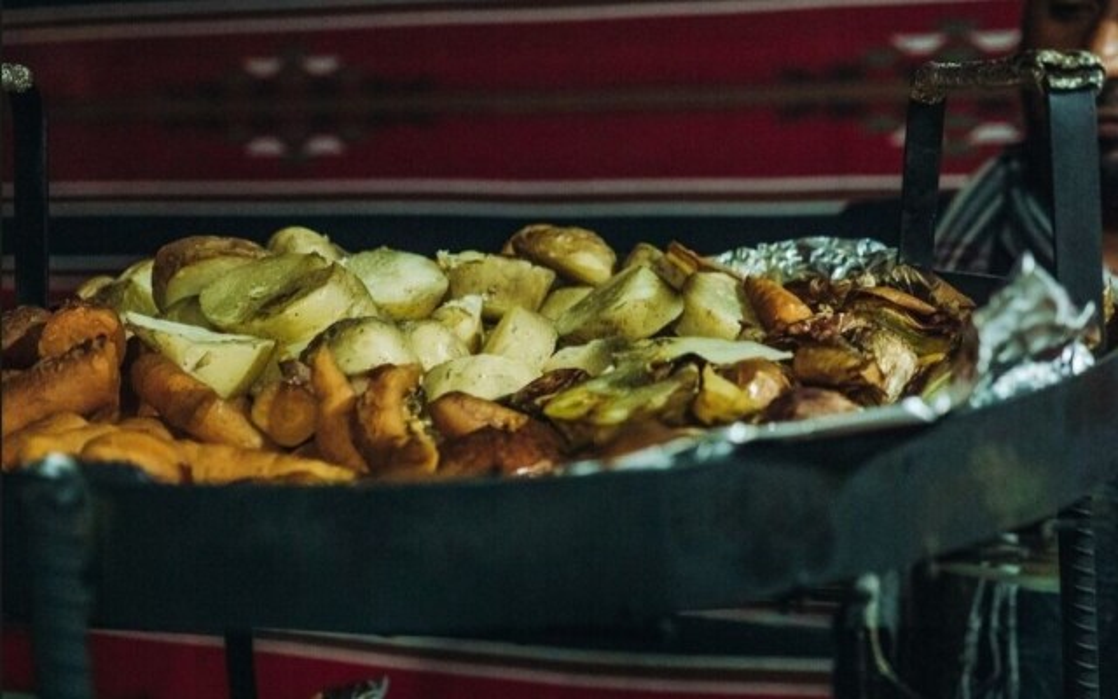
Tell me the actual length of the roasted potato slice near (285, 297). 3.2 inches
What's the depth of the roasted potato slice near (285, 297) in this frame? 44.1 inches
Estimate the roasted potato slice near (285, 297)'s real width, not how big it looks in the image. 1.7 inches
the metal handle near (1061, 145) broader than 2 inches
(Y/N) Y
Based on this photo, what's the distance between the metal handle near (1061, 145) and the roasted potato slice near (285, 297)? 15.0 inches
